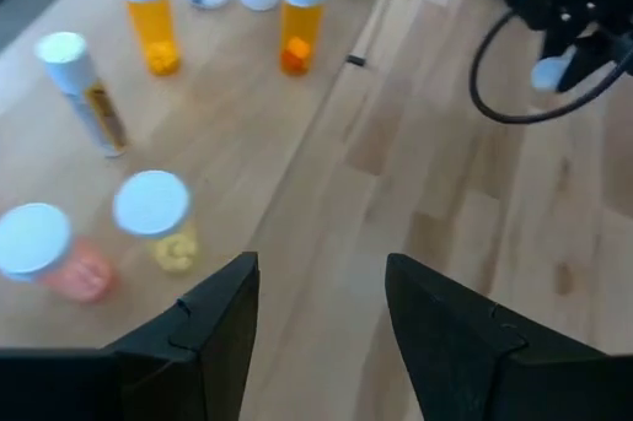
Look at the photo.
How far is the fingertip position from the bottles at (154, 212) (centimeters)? 7.3
